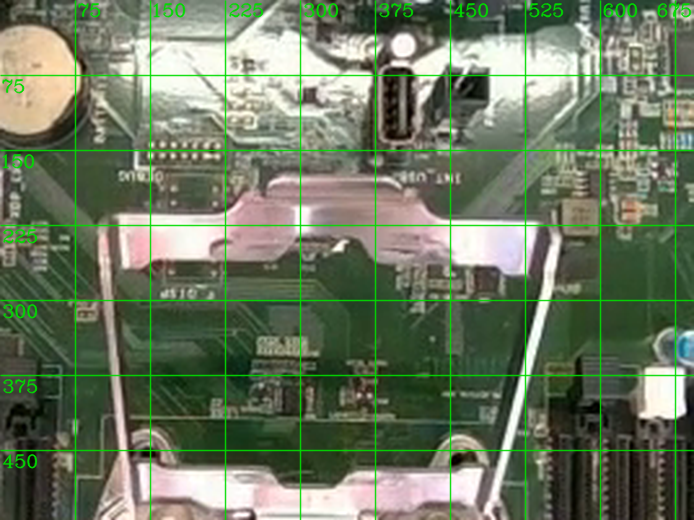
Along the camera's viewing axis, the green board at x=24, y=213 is 18.2 cm out.
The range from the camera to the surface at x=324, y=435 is 18.2 cm.
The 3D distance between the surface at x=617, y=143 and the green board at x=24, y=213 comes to 10.9 cm.
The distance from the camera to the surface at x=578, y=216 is 19.1 cm.
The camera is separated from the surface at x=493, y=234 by 14.2 cm.
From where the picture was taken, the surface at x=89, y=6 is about 18.8 cm away.
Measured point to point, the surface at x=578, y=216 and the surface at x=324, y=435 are 6.0 cm apart.
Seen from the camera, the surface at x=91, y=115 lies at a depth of 18.5 cm.
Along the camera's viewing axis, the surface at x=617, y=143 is 19.5 cm out.
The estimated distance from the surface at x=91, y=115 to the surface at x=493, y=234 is 8.2 cm.
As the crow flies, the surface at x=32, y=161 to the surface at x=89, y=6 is 3.1 cm.
